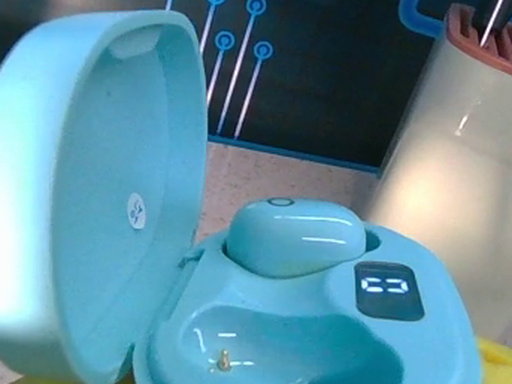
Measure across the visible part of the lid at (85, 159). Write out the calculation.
Actual size: about 3.6 cm
Edges: (70, 378), (96, 13)
Size in the image = sqrt((96 - 70)^2 + (378 - 13)^2) = 366 px
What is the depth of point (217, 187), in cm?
48.5
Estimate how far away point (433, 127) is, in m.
0.340
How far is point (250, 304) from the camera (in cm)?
7.2
